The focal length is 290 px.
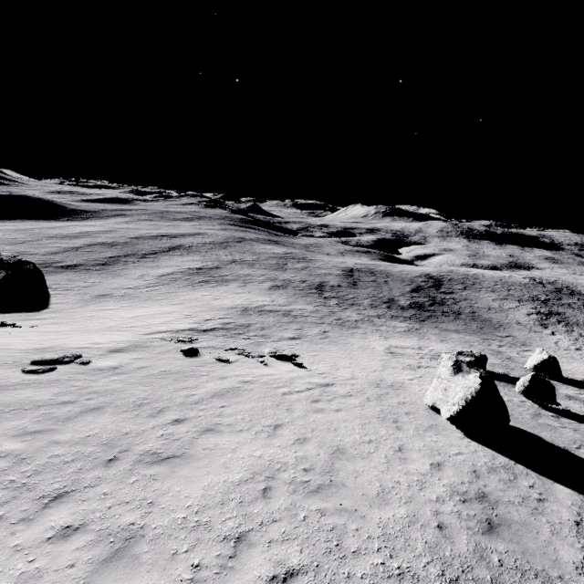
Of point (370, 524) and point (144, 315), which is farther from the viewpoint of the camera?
point (144, 315)

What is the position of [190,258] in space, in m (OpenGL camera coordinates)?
(-22.27, 7.29, -63.91)

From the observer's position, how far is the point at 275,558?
18.3 feet

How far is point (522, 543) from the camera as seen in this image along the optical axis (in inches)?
260

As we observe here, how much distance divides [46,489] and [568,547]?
11849 millimetres

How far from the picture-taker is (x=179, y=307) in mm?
31625

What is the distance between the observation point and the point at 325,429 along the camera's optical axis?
1013 centimetres

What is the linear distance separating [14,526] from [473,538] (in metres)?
9.49

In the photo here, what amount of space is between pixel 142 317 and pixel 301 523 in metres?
25.3

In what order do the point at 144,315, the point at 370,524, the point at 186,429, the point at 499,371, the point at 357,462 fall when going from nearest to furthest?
the point at 370,524, the point at 357,462, the point at 186,429, the point at 499,371, the point at 144,315

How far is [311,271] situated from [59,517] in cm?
5548

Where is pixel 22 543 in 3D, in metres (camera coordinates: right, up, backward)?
(-4.91, -4.58, -5.32)

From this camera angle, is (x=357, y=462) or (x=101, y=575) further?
(x=357, y=462)

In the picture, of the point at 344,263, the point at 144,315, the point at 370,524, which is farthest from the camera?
the point at 344,263

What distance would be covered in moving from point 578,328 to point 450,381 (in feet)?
162

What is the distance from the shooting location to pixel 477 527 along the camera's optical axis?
6840mm

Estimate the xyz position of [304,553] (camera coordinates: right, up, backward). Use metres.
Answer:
(0.24, -5.14, -5.74)

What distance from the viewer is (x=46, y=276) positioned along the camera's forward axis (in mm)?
47531

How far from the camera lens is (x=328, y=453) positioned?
885cm

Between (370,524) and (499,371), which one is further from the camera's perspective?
(499,371)

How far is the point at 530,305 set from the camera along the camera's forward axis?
53781 mm

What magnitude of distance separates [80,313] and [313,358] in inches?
954

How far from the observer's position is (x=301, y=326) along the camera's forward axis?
28547mm
